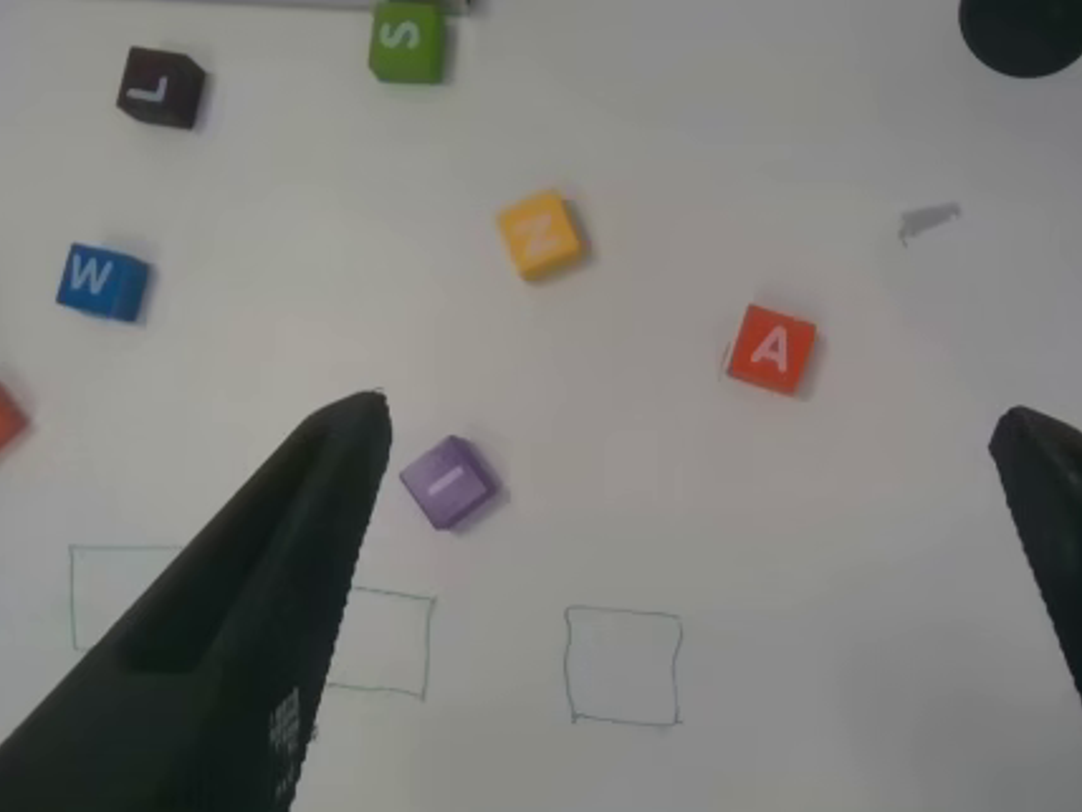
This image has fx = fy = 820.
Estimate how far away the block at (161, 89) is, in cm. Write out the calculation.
True span ≈ 3.1 cm
Endpoints: (155, 122), (168, 55)
Span in the image = sqrt((168 - 155)^2 + (122 - 55)^2) = 68 px
Depth = focal length * true span / span in the image = 820 * 3.1 / 68 = 37.4 cm
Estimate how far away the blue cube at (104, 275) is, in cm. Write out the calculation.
True span ≈ 3.0 cm
Endpoints: (95, 315), (111, 251)
Span in the image = sqrt((111 - 95)^2 + (315 - 251)^2) = 66 px
Depth = focal length * true span / span in the image = 820 * 3.0 / 66 = 37.3 cm
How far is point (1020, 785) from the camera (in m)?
0.337
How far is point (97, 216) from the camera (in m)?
0.390
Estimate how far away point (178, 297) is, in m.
0.383
